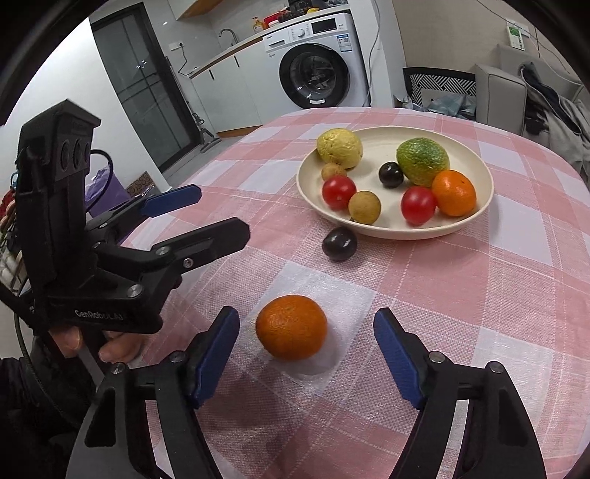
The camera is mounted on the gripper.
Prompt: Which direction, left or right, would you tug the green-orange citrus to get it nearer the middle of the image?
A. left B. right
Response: A

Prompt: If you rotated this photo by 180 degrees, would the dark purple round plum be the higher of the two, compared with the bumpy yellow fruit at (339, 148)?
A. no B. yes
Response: B

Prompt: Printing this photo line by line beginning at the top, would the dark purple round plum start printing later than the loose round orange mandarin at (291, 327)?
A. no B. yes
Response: A

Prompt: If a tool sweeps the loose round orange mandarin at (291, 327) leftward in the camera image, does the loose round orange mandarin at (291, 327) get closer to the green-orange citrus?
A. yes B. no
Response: B

